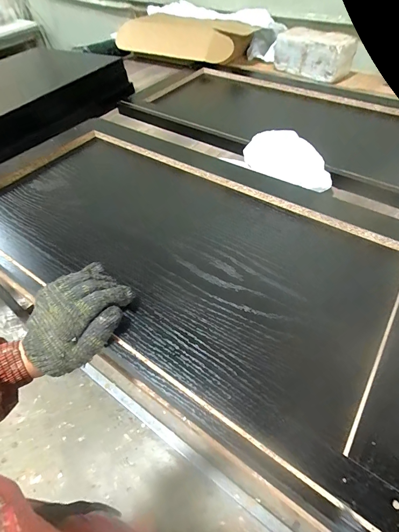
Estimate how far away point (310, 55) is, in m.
0.894
